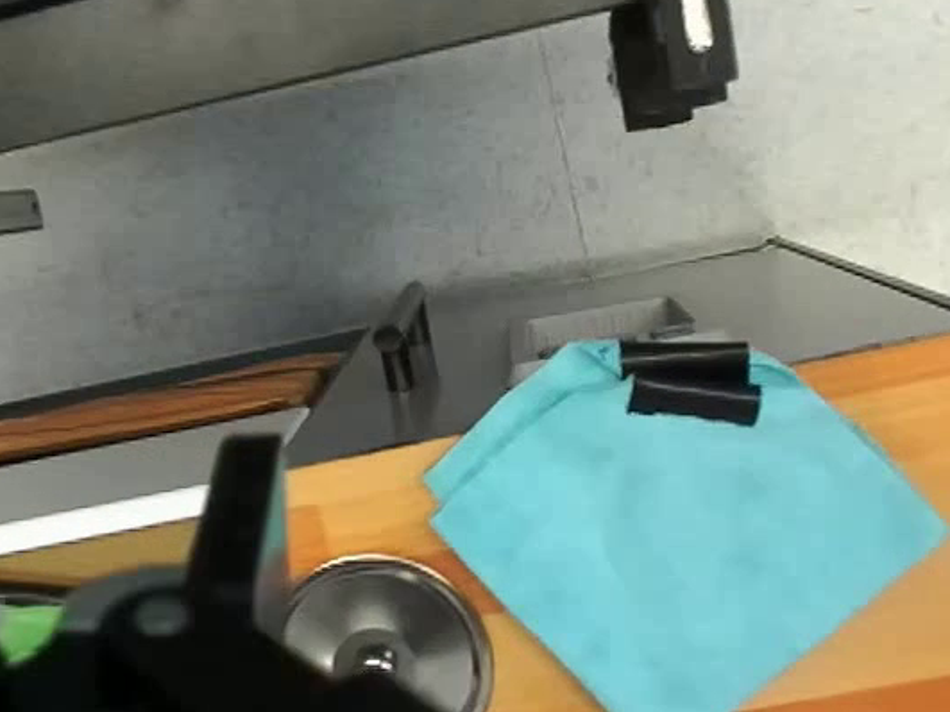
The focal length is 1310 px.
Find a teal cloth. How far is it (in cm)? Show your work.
Location: (682, 541)
Endpoints: (542, 366), (806, 651)
Size in pixels = √((806 − 542)² + (651 − 366)²) = 388 px
True size ≈ 15.8 cm
Depth = focal length × true size / size in pixels = 1310 × 15.8 / 388 = 53.3 cm
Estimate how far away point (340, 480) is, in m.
0.552
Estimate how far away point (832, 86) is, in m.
1.133
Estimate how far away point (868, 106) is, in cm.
113.4
